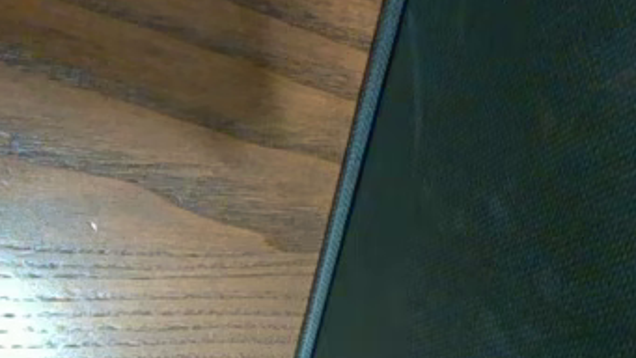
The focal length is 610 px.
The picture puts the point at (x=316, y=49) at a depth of 0.125 m.
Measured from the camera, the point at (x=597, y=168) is 0.087 m away.
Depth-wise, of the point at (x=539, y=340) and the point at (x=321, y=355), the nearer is the point at (x=539, y=340).
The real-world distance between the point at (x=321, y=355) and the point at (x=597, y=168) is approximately 0.085 m.
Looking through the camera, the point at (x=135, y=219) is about 0.120 m away.
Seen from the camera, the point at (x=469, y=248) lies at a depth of 0.107 m.
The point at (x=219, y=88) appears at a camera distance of 0.119 m.
